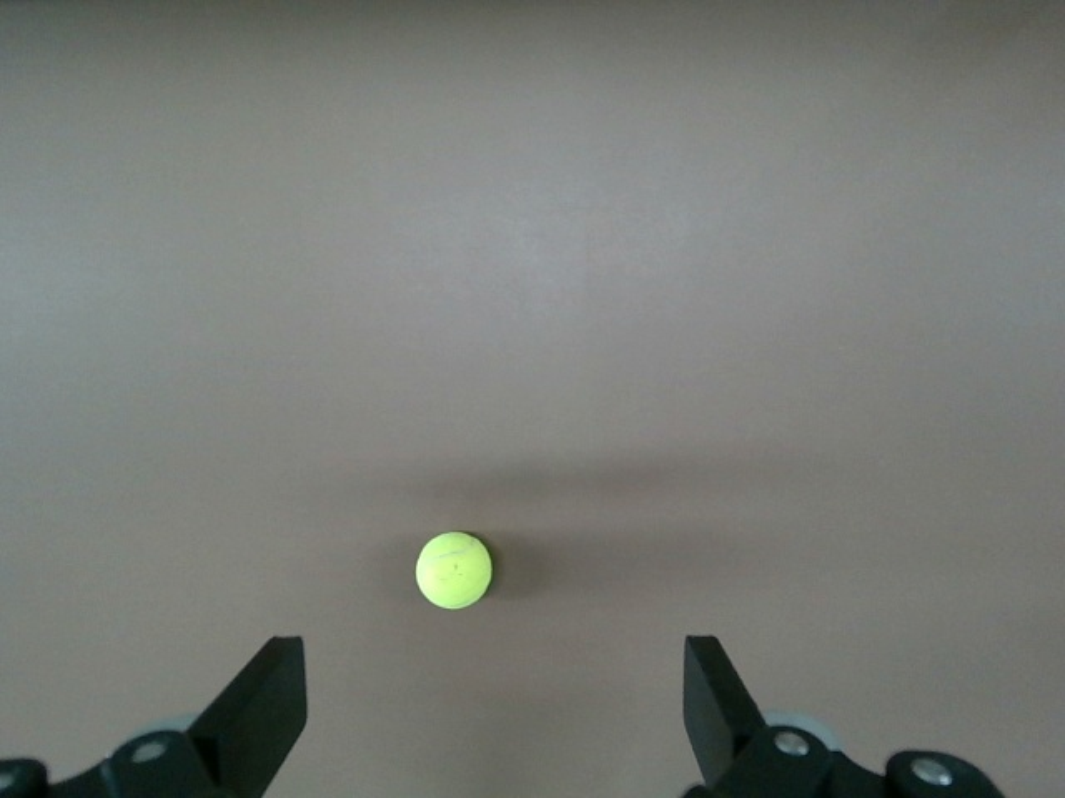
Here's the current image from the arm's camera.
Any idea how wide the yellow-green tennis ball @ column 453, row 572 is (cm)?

Approximately 6.2 cm.

